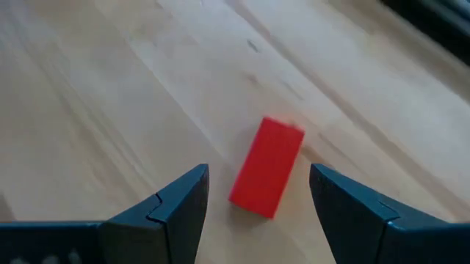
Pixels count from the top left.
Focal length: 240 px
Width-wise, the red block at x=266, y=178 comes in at 3.1 centimeters.
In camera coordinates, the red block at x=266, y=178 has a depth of 15.2 centimeters.
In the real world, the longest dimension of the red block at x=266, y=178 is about 6.2 centimeters.
